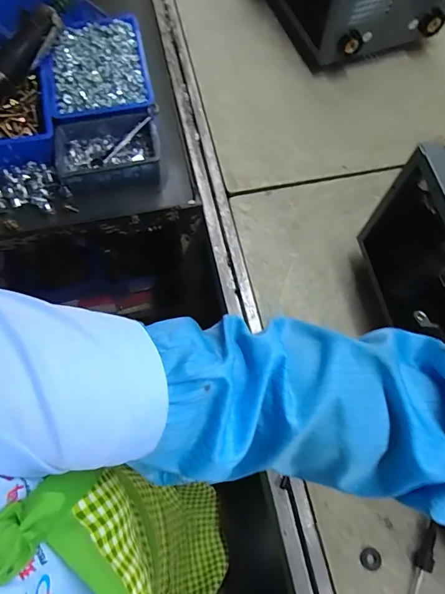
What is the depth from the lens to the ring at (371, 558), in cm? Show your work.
Edges: (370, 546), (370, 571)
Actual size parallel to the image plane ≈ 2.8 cm
Apparent size = 571 - 546 = 25 px
Focal length ≈ 400 px
Distance = focal length * actual size / apparent size = 400 * 2.8 / 25 = 44.8 cm
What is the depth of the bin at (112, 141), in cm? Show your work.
Edges: (55, 153), (156, 134)
Actual size parallel to the image plane ≈ 15.3 cm
Apparent size = sqrt((156 - 55)^2 + (153 - 134)^2) = 103 px
Distance = focal length * actual size / apparent size = 400 * 15.3 / 103 = 59.4 cm
